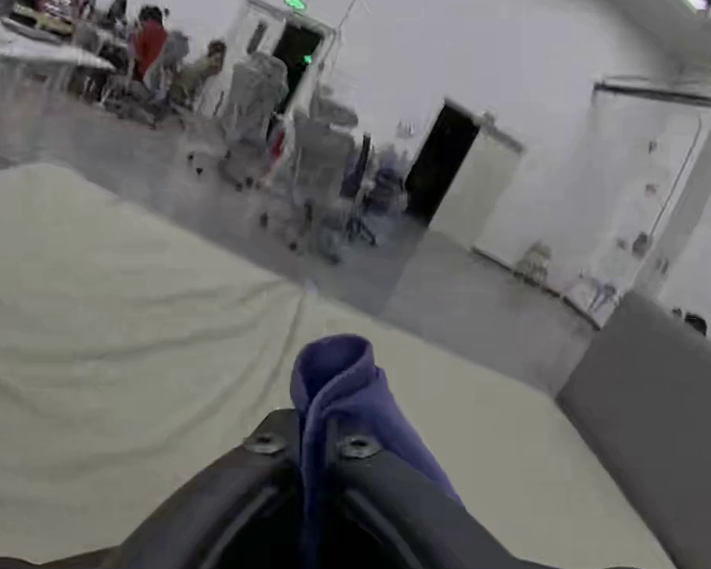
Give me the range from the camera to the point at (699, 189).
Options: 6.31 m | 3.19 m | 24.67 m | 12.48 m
6.31 m

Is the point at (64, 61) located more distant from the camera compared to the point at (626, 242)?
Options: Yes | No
No

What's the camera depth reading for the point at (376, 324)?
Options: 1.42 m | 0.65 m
1.42 m

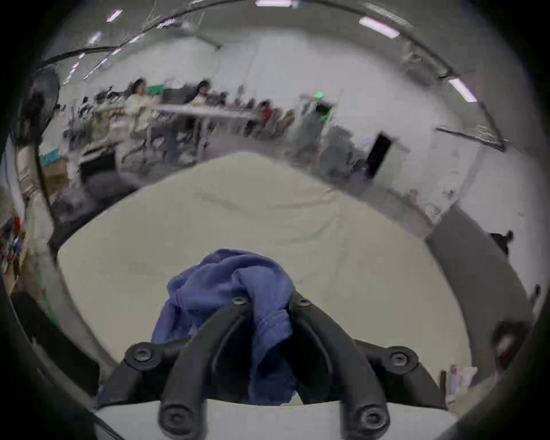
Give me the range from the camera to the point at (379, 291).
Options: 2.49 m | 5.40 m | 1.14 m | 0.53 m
0.53 m

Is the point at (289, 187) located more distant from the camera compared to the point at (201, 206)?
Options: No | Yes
Yes

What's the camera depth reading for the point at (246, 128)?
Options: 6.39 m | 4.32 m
4.32 m

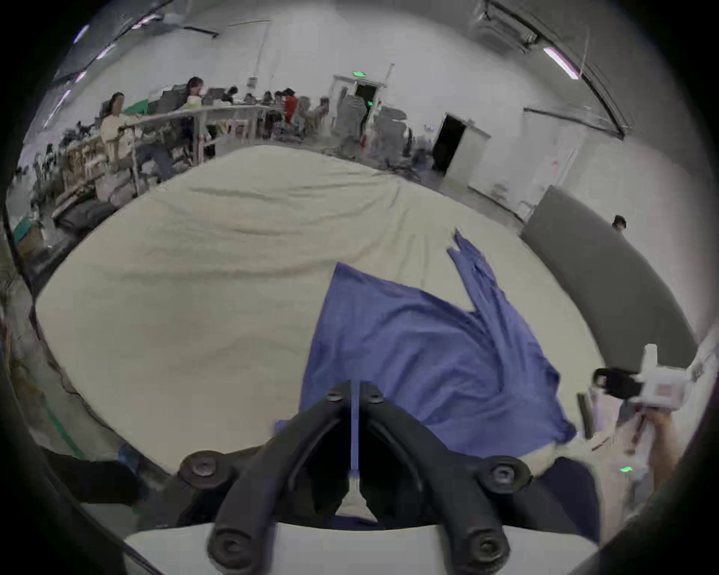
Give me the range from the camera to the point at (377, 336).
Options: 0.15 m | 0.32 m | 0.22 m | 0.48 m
0.32 m

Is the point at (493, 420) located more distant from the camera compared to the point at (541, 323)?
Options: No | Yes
No

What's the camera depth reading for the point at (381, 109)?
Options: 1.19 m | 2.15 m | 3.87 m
2.15 m

